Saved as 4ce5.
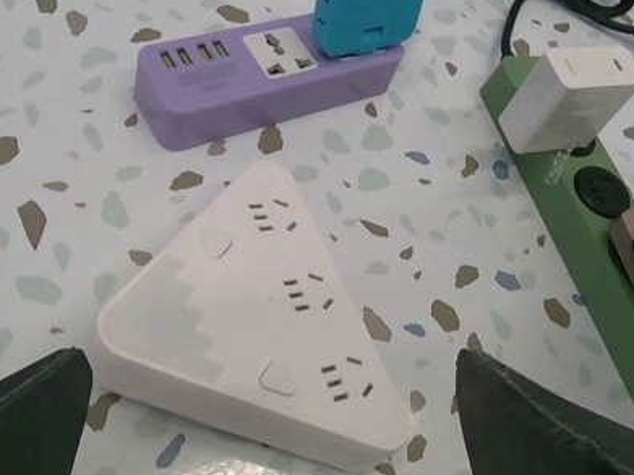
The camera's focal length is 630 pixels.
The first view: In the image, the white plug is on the right.
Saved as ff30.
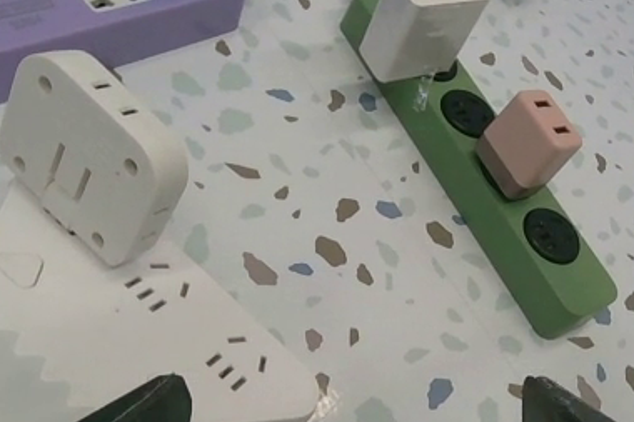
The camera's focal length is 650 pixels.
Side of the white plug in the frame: left.
